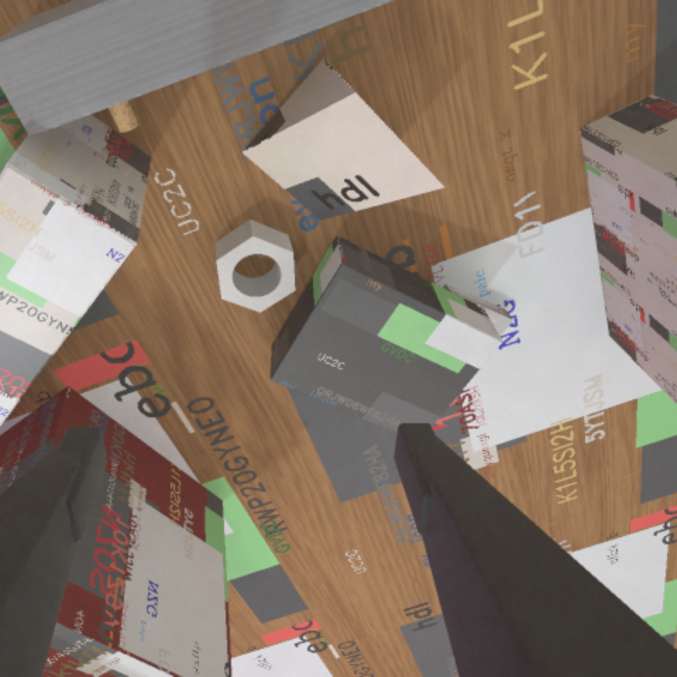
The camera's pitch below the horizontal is 52 deg.
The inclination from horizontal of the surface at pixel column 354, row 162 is 49 deg.
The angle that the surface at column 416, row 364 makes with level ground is 9 deg.
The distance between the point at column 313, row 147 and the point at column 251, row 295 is 72 mm.
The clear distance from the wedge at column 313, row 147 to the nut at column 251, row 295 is 14 mm.
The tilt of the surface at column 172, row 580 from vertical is 0 deg.
